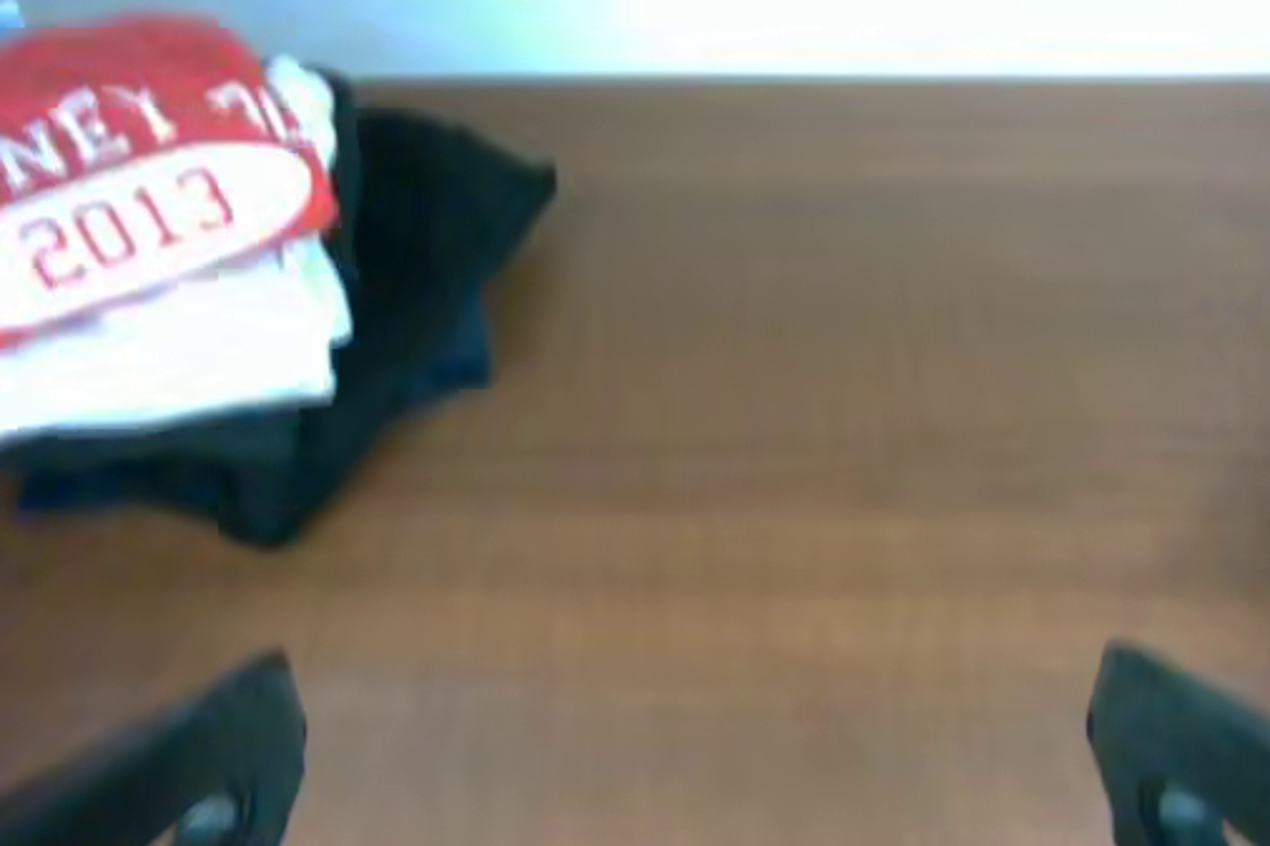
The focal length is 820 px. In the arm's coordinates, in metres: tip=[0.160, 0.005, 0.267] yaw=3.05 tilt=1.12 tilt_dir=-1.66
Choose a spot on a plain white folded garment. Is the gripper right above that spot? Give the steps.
Plain white folded garment: at (149, 360)
Going straight down, the gripper lands: below the picture
Error right in the picture ≈ -0.241 m
Error up in the picture ≈ 0.196 m
Picture right, in the arm's axes = (cos(yaw), sin(yaw)) = (cos(3.05), sin(3.05)) = (-0.996, 0.091)
Picture up, in the arm's axes = (-sin(yaw), cos(yaw)) = (-0.091, -0.996)
Move = error right * picture right + error up * picture up = -0.241 * (-0.996, 0.091) + 0.196 * (-0.091, -0.996) = (0.222, -0.217) m
Goal = tip + move = (0.160, 0.005) + (0.222, -0.217) = (0.382, -0.212) m
Length of the move = sqrt(0.222^2 + (-0.217)^2) = 0.310 m
Lined up (within 0.02 m)? 0.310 >= 0.02, so no
